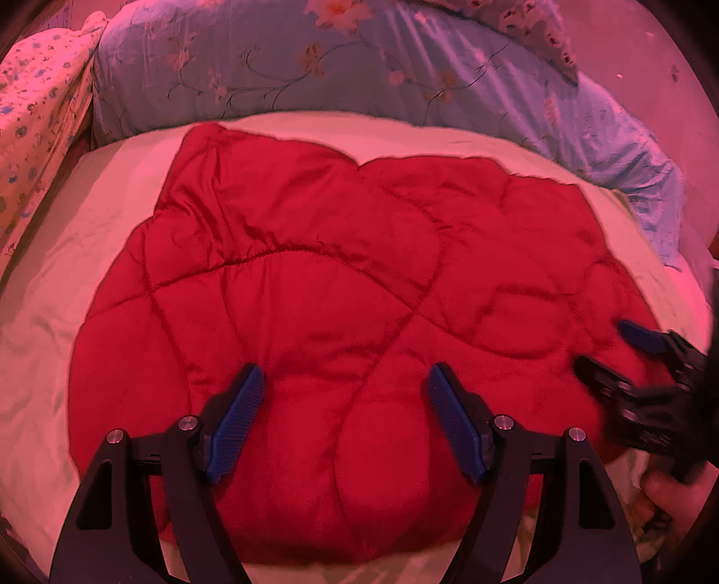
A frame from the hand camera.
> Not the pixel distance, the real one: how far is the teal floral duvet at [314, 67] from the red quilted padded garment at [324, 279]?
18.4 inches or so.
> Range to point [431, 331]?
4.8 inches, roughly.
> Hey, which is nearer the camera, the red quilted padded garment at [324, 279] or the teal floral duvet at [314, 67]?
It's the red quilted padded garment.
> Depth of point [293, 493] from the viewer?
The depth is 3.4 inches.
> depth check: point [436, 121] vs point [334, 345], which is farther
Point [436, 121].
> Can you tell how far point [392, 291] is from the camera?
Somewhere near 5.1 inches.
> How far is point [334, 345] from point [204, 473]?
Best guess: 2.9 inches.
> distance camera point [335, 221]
Roughly 5.8 inches.
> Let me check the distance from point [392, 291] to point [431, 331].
Approximately 1.0 inches.
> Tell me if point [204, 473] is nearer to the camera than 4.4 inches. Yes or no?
yes
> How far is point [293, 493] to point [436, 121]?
About 24.0 inches apart.
